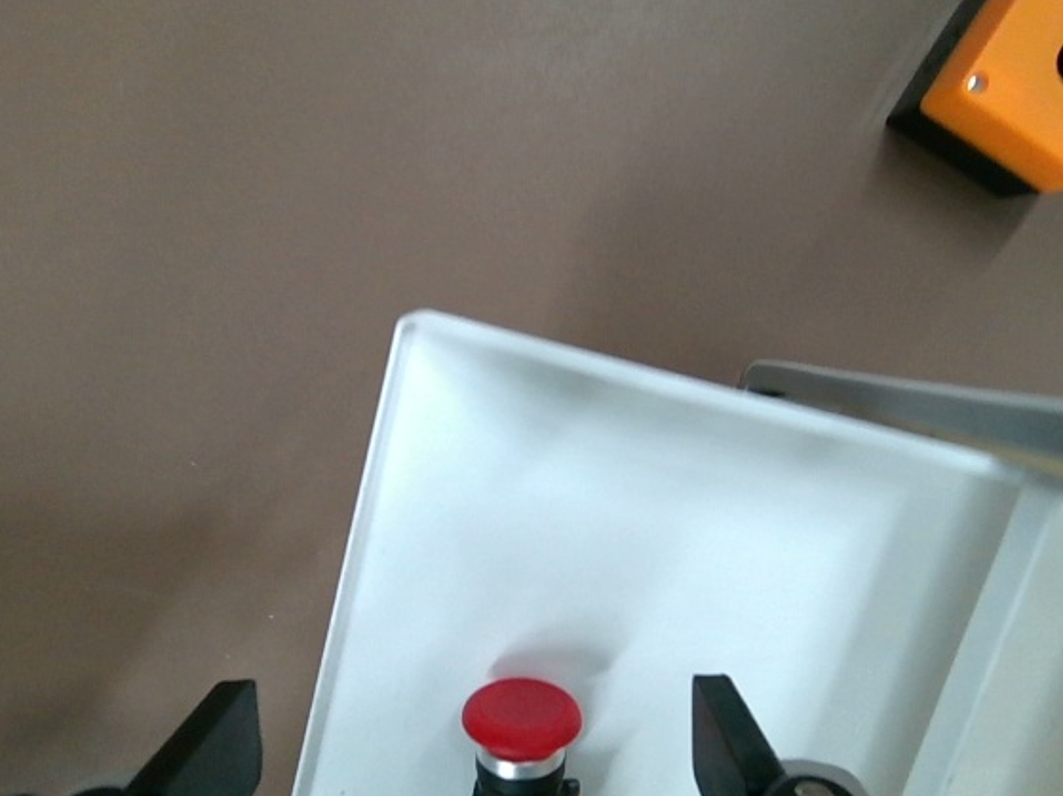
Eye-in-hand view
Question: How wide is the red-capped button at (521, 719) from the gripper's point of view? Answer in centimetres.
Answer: ~3.8 cm.

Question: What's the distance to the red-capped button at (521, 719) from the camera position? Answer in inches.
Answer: ~9.2 in.

